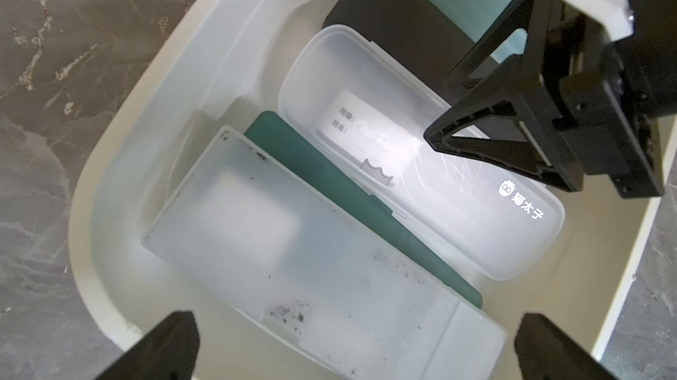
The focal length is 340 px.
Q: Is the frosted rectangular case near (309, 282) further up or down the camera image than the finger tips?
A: up
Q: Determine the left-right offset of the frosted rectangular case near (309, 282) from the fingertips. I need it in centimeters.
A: left by 2.3cm
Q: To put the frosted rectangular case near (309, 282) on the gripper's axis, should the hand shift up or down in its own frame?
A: down
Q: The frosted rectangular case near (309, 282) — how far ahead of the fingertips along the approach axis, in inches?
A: roughly 2.8in
